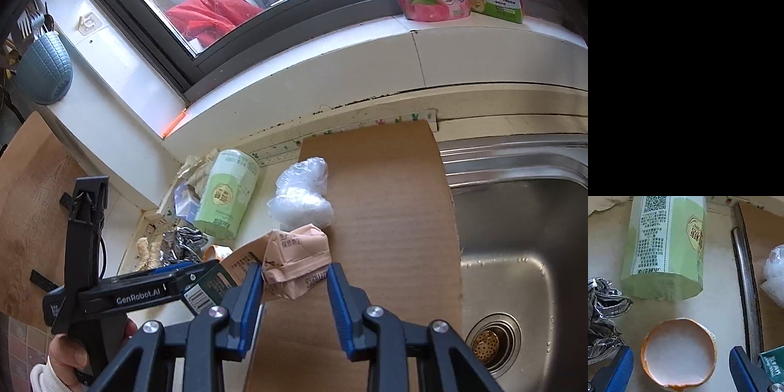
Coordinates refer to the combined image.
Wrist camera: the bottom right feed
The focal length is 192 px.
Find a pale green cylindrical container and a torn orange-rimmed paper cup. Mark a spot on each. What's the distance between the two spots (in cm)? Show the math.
Pale green cylindrical container: pixel (667, 240), depth ≈ 11.3 cm
Torn orange-rimmed paper cup: pixel (679, 358), depth ≈ 11.8 cm
Offset across the image ≈ 7.4 cm
Depth offset = 11.8 − 11.3 = 0.5 cm
Total distance = √(offset across the image² + depth offset²) = √(7.4² + 0.5²) = 7.4 cm
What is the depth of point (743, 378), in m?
0.088
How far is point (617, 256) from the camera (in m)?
0.165
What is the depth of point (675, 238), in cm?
11.5
